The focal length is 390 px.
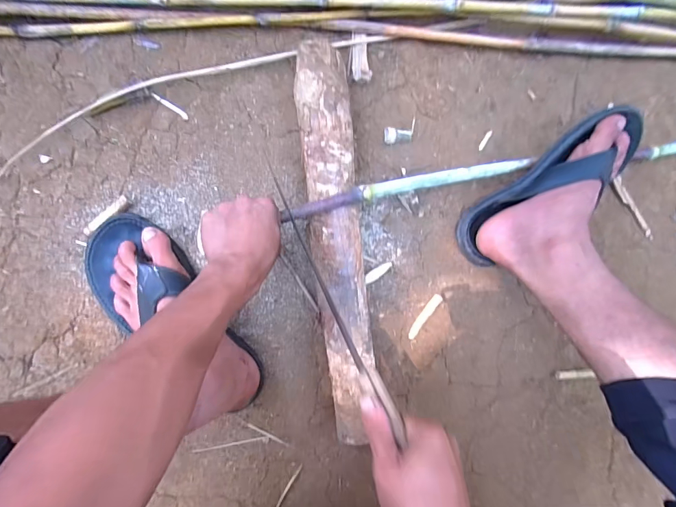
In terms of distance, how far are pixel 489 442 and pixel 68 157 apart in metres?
0.69

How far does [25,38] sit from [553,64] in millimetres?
700

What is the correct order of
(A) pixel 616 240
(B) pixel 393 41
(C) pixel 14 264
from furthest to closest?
(A) pixel 616 240 > (B) pixel 393 41 > (C) pixel 14 264

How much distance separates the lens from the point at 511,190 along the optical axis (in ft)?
1.71

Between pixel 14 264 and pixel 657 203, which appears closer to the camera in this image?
pixel 14 264

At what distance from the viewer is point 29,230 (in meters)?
0.48

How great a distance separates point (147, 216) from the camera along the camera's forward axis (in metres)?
0.50

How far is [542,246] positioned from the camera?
0.46 metres

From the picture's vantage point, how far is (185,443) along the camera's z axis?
1.702 ft

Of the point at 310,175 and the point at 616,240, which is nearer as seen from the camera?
the point at 310,175

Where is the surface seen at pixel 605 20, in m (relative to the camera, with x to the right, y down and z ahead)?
(0.372, -0.325, 0.545)

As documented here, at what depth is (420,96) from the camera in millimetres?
551

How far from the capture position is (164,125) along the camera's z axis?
497mm

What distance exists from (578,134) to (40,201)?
26.74 inches

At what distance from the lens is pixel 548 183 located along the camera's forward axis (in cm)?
50.0

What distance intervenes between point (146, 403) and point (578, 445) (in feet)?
2.09

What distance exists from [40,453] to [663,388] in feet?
1.58

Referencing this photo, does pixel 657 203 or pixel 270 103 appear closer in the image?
pixel 270 103

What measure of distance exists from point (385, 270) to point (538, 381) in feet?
0.96

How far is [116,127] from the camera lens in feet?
1.60

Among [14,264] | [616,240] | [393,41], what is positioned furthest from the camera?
[616,240]

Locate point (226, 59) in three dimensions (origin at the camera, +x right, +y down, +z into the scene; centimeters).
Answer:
(-14.4, -25.1, 50.7)

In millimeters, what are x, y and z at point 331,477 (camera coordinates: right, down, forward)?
(-9, 311, 544)
